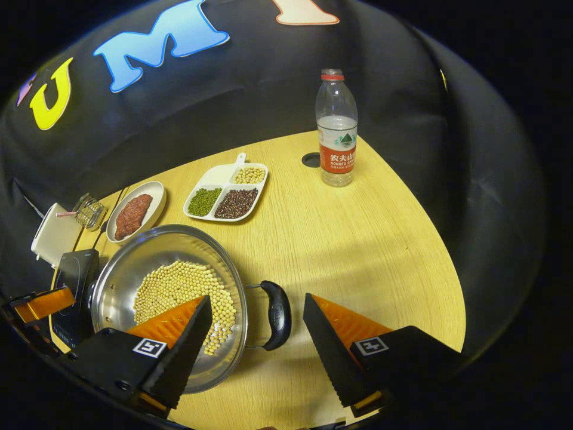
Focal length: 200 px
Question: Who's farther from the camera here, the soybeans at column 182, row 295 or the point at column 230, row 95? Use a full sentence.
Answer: Of the soybeans at column 182, row 295 and the point at column 230, row 95, the one sitting further away is the point at column 230, row 95.

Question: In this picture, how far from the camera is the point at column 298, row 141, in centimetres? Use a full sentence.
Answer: The point at column 298, row 141 lies at roughly 47.1 cm from the camera.

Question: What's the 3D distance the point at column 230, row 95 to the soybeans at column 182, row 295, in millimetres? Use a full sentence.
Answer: The distance from the point at column 230, row 95 to the soybeans at column 182, row 295 is 512 mm.

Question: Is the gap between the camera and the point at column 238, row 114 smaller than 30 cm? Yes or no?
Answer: No

